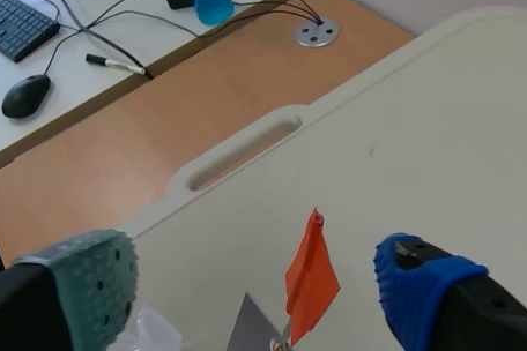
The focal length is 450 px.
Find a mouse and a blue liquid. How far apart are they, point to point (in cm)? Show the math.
Mouse: pixel (22, 99), depth ≈ 75.3 cm
Blue liquid: pixel (213, 1), depth ≈ 79.2 cm
Gap in the image plane ≈ 36.5 cm
Depth gap = 79.2 − 75.3 = 3.9 cm
Total distance = √(gap in the image plane² + depth gap²) = √(36.5² + 3.9²) = 36.7 cm
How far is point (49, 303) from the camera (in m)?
0.101
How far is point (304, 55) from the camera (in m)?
0.736
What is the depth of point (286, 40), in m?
0.764
